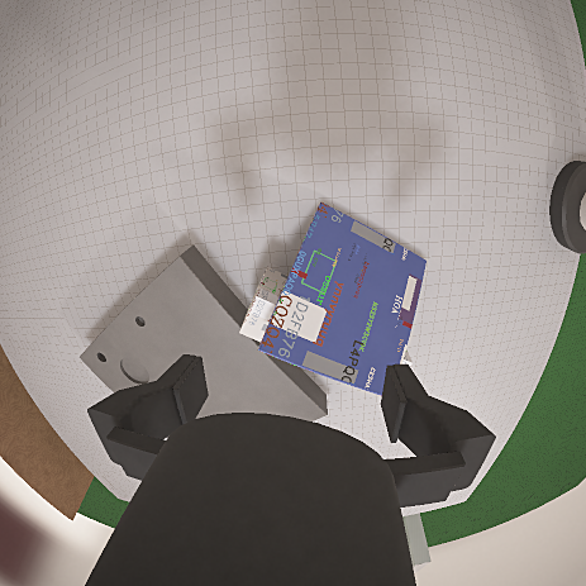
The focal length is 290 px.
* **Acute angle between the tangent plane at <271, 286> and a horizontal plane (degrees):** 90
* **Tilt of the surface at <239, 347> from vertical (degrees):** 90
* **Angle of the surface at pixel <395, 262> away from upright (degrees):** 49
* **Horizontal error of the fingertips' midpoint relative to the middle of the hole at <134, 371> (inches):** 7
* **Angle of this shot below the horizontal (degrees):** 64
